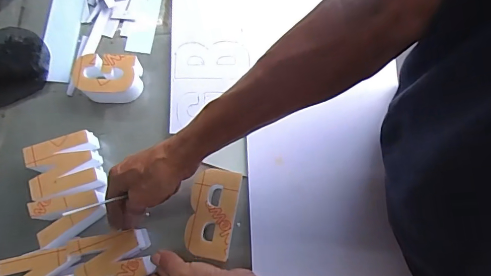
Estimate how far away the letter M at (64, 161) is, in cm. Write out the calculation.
Edge pixels: (25, 163), (100, 147)
Actual size ≈ 10.3 cm
Size in pixels = √((100 − 25)² + (163 − 147)²) = 77 px
Focal length ≈ 380 px
Depth = focal length × actual size / size in pixels = 380 × 10.3 / 77 = 50.8 cm
